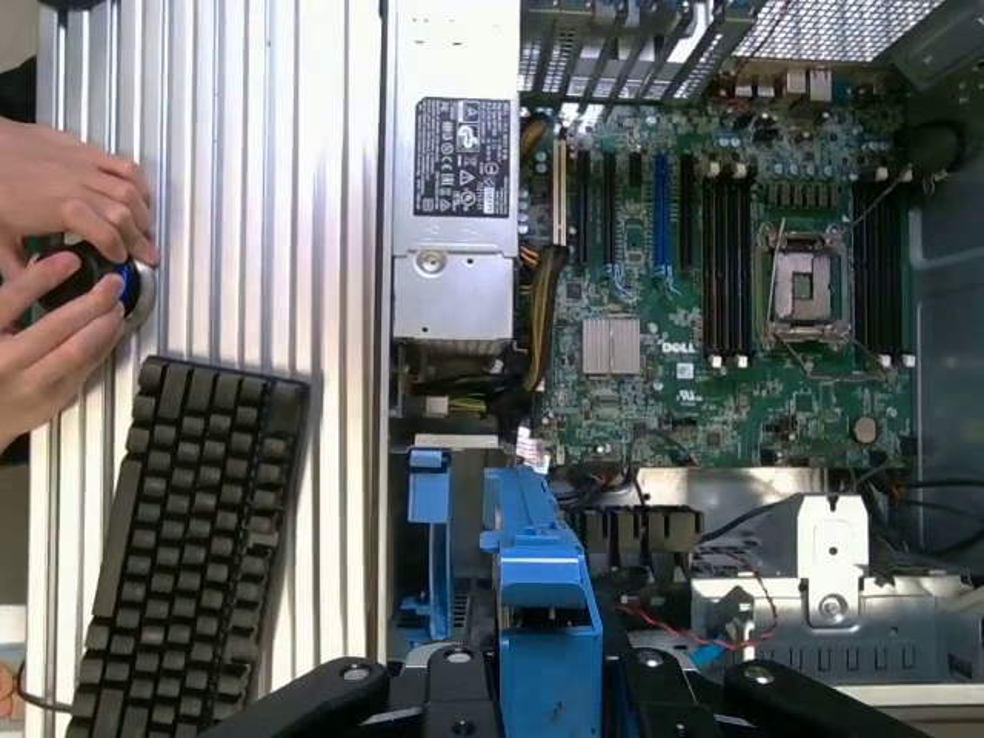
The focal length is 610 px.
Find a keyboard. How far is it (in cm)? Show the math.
Position in the image: (206, 480)
Edge pixels: (104, 542), (273, 577)
Apparent size = √((273 − 104)² + (577 − 542)²) = 173 px
Actual size ≈ 12.7 cm
Distance from the camera = focal length × actual size ÷ apparent size = 610 × 12.7 ÷ 173 = 44.8 cm
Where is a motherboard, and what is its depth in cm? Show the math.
Position in the image: (732, 319)
Edge pixels: (717, 100), (717, 466)
Apparent size = 466 − 100 = 366 px
Actual size ≈ 29.2 cm
Distance from the camera = focal length × actual size ÷ apparent size = 610 × 29.2 ÷ 366 = 48.7 cm
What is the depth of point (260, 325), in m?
0.481
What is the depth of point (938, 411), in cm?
45.9
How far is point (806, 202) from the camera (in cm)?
47.8
